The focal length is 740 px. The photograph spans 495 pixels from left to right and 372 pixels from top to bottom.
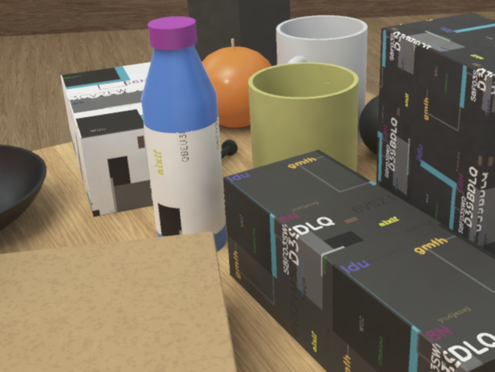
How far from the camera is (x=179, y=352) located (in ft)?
1.129

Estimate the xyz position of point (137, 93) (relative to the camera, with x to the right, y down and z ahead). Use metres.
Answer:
(-0.093, -0.078, 0.627)

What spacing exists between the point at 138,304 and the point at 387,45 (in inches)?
7.90

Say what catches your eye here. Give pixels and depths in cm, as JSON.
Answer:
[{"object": "box", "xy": [441, 121], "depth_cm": 39.1}]

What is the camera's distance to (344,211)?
41.7 cm

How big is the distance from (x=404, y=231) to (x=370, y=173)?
0.755 feet

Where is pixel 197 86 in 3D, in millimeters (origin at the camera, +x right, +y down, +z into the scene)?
(-32, -63, 470)

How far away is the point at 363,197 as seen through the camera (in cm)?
43.0

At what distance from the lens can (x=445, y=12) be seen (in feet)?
12.702

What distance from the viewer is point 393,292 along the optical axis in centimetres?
34.6

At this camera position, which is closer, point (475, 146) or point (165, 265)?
point (475, 146)

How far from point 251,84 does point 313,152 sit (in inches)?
3.40

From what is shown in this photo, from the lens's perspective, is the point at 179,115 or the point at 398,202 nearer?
the point at 398,202

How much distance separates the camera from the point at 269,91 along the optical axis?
1.915ft

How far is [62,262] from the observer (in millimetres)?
418

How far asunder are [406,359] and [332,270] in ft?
0.196

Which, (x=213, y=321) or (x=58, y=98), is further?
(x=58, y=98)

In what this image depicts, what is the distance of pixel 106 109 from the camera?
23.47 inches
